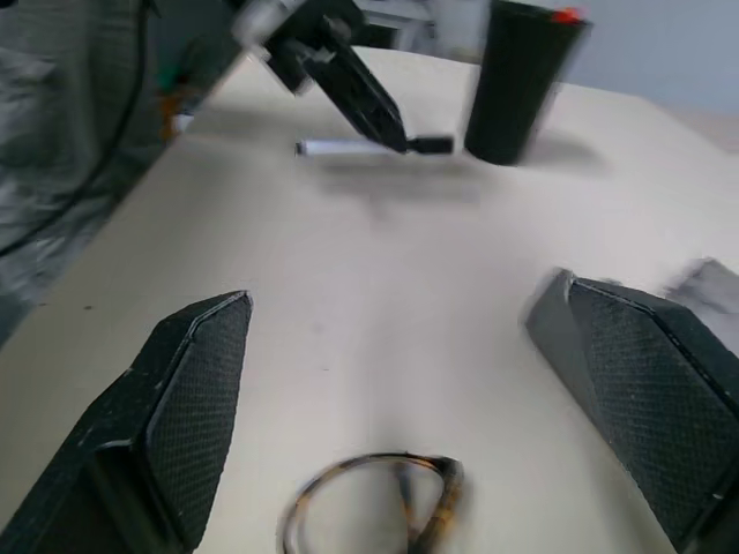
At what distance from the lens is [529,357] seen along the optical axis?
0.22 m

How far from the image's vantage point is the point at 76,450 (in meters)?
0.05

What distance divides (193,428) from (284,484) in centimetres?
9.6

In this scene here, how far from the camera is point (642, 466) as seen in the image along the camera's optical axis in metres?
0.08

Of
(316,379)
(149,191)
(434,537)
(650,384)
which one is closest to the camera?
(650,384)

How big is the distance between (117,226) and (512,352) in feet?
0.71

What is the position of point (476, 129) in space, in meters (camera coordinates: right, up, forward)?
(0.094, 0.125, 0.386)

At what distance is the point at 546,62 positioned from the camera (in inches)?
13.58

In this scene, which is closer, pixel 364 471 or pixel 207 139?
pixel 364 471

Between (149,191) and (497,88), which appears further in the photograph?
(497,88)

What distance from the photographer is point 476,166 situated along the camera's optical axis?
38.3cm

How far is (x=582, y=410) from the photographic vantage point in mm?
197

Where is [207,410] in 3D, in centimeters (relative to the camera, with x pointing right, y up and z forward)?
(-2.6, -2.2, 7.3)

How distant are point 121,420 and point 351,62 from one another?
0.27 m

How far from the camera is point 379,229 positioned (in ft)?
0.93

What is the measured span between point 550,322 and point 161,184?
9.48 inches

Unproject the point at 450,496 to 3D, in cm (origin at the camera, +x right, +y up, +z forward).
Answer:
(2.9, -7.4, 15.2)

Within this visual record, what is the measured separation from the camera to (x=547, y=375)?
0.21m

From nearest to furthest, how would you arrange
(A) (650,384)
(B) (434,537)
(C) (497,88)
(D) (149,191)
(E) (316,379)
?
(A) (650,384) → (B) (434,537) → (E) (316,379) → (D) (149,191) → (C) (497,88)

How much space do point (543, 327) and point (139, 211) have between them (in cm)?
22.8

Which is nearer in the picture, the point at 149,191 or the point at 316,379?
the point at 316,379

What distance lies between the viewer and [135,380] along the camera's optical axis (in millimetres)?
63

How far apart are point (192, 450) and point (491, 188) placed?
0.33m
